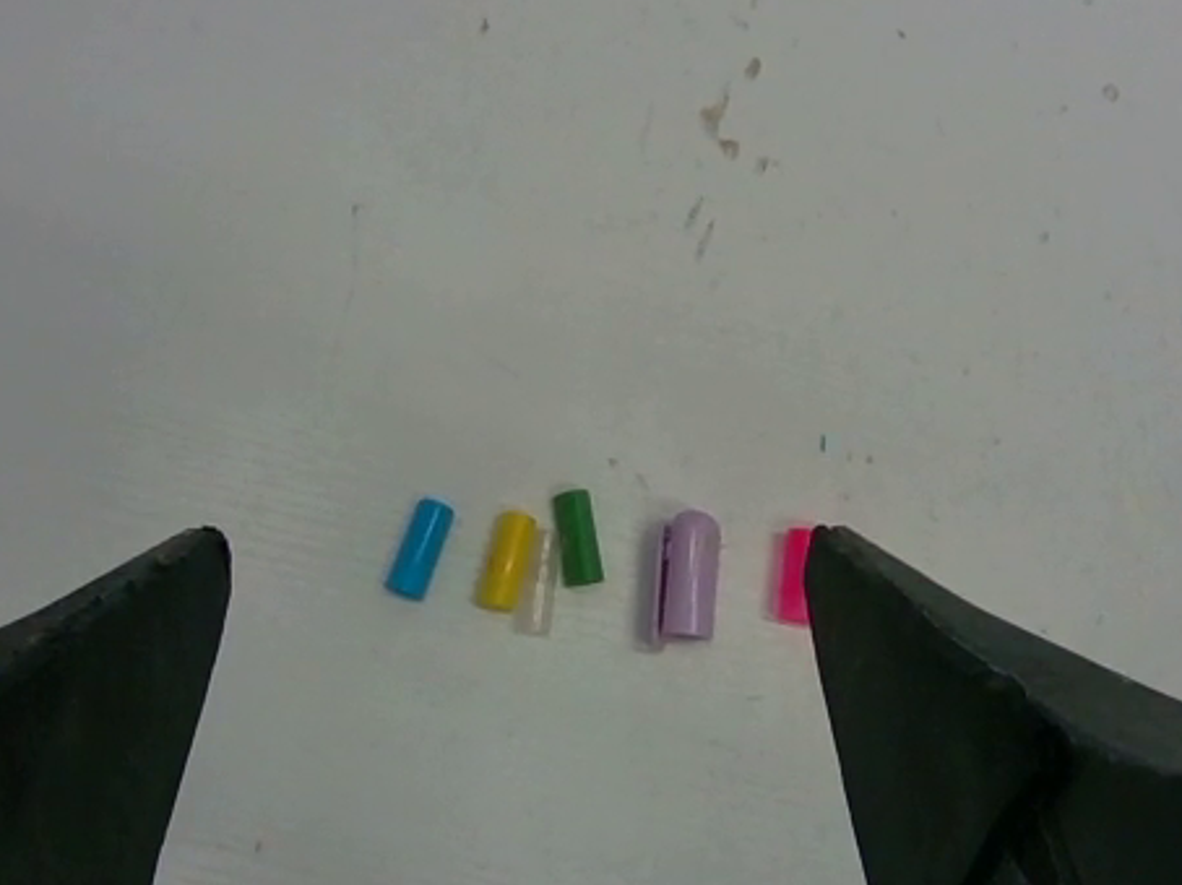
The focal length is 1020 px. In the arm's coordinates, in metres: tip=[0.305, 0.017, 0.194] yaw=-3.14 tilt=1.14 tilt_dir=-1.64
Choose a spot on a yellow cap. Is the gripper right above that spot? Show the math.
Yellow cap: pixel (508, 566)
Where the gripper would land: (454, 619)
Gap right in the picture ≈ 0.016 m
Gap up in the picture ≈ 0.017 m
Picture right, in the arm's axes = (cos(yaw), sin(yaw)) = (cos(-3.14), sin(-3.14)) = (-1.000, -0.002)
Picture up, in the arm's axes = (-sin(yaw), cos(yaw)) = (0.002, -1.000)
Move = gap right × picture right + gap up × picture up = 0.016 × (-1.000, -0.002) + 0.017 × (0.002, -1.000) = (-0.016, -0.017) m
Goal = tip + move = (0.305, 0.017) + (-0.016, -0.017) = (0.289, 0.000) m
Distance to move = √((-0.016)² + (-0.017)²) = 0.023 m
Lined up (within 0.02 m)? 0.023 ≥ 0.02, so no
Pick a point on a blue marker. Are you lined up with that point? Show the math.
Blue marker: pixel (428, 527)
Where the gripper would land: (454, 619)
Gap right in the picture ≈ -0.009 m
Gap up in the picture ≈ 0.028 m
Picture right, in the arm's axes = (cos(yaw), sin(yaw)) = (cos(-3.14), sin(-3.14)) = (-1.000, -0.002)
Picture up, in the arm's axes = (-sin(yaw), cos(yaw)) = (0.002, -1.000)
Move = gap right × picture right + gap up × picture up = -0.009 × (-1.000, -0.002) + 0.028 × (0.002, -1.000) = (0.009, -0.028) m
Goal = tip + move = (0.305, 0.017) + (0.009, -0.028) = (0.314, -0.011) m
Distance to move = √(0.009² + (-0.028)²) = 0.029 m
Lined up (within 0.02 m)? 0.029 ≥ 0.02, so no
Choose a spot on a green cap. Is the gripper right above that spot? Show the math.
Green cap: pixel (574, 506)
Where the gripper would land: (454, 619)
Gap right in the picture ≈ 0.037 m
Gap up in the picture ≈ 0.037 m
Picture right, in the arm's axes = (cos(yaw), sin(yaw)) = (cos(-3.14), sin(-3.14)) = (-1.000, -0.002)
Picture up, in the arm's axes = (-sin(yaw), cos(yaw)) = (0.002, -1.000)
Move = gap right × picture right + gap up × picture up = 0.037 × (-1.000, -0.002) + 0.037 × (0.002, -1.000) = (-0.037, -0.037) m
Goal = tip + move = (0.305, 0.017) + (-0.037, -0.037) = (0.268, -0.020) m
Distance to move = √((-0.037)² + (-0.037)²) = 0.052 m
Lined up (within 0.02 m)? 0.052 ≥ 0.02, so no
